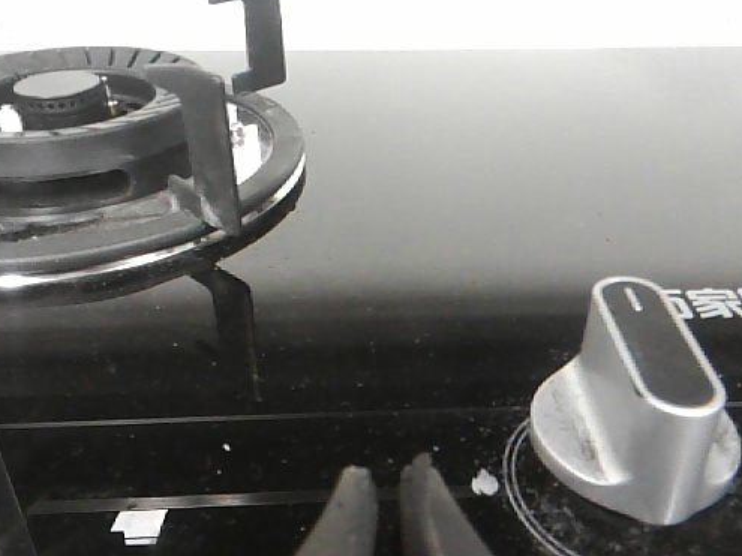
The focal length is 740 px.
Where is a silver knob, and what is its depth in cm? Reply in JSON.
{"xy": [633, 427], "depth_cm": 14.1}
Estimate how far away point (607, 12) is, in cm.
57.3
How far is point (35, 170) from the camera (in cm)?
26.9
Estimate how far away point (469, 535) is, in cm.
9.1
